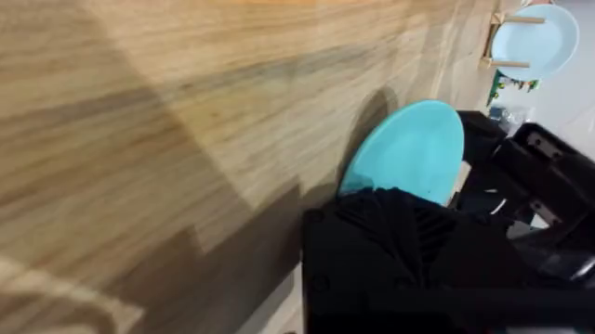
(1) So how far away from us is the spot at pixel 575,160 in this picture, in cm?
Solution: 28.2 centimeters.
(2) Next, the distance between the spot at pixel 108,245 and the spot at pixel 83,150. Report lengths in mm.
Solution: 24 millimeters.
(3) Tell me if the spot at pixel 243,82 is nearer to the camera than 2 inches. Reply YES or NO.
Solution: NO.
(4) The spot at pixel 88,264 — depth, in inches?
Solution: 3.1 inches.
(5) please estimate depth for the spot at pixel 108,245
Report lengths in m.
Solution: 0.080 meters.
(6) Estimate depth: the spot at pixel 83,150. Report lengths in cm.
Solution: 7.0 centimeters.
